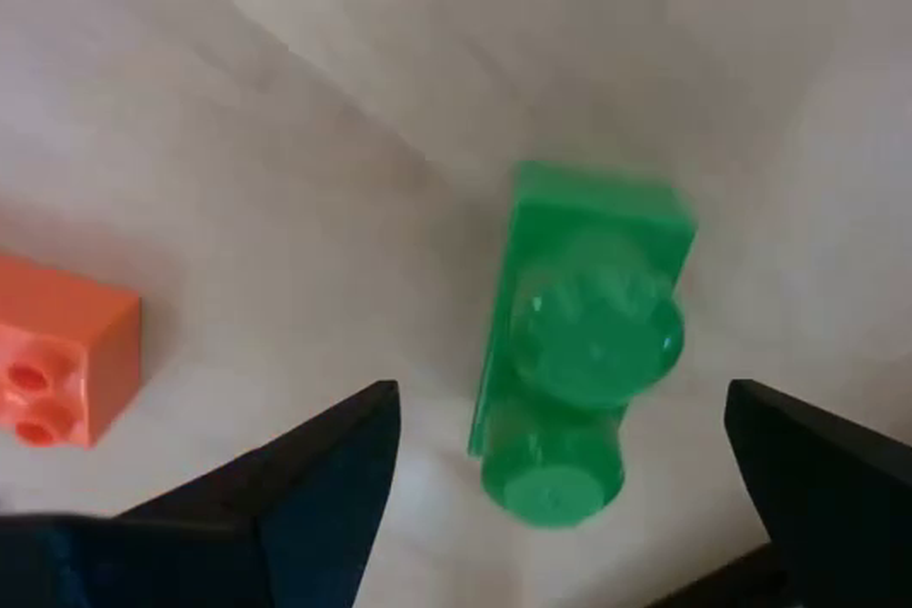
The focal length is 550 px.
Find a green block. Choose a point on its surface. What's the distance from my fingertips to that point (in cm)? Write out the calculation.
Where the fingertips would meet: pixel (563, 402), depth ~ 10.9 cm
Green block: pixel (579, 339), depth ~ 8.6 cm
Ahead = object depth - fingertip depth = 8.6 - 10.9 = -2.3 cm
Right of the fingertips ~ 0.0 cm
Down from the fingertips ~ -1.4 cm
Total distance = sqrt(ahead**2 + right**2 + down**2) = sqrt((-2.3)**2 + 0.0**2 + (-1.4)**2) = 2.7 cm
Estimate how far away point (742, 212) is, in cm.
11.1
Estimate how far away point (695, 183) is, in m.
0.11
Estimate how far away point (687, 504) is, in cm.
16.1
